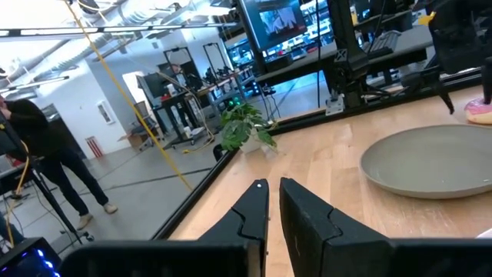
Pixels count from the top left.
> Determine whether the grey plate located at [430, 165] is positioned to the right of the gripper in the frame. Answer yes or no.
yes
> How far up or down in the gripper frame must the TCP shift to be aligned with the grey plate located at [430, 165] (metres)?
It's 0.114 metres down.
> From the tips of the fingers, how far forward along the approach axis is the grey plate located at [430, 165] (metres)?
About 0.257 metres, forward only.
